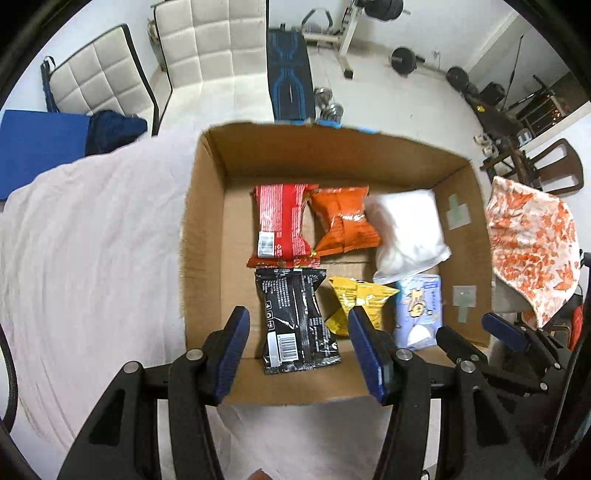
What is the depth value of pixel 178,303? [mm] Pixel 178,303 sits about 259 millimetres away.
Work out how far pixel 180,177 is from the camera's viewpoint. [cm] Maybe 28.4 centimetres.
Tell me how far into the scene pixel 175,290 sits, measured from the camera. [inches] I'd estimate 10.3 inches.
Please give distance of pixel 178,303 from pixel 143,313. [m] They're about 0.058 metres apart.
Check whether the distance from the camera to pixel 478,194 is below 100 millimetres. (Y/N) N.
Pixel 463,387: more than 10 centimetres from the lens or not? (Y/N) N.
